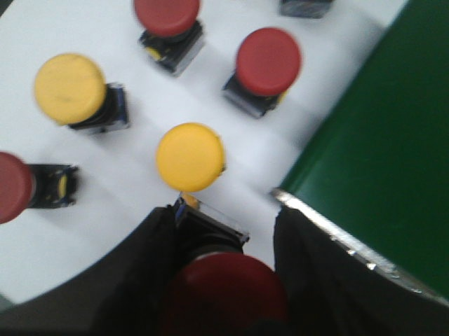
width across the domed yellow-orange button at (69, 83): 3.7 centimeters
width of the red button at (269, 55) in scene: 3.6 centimeters
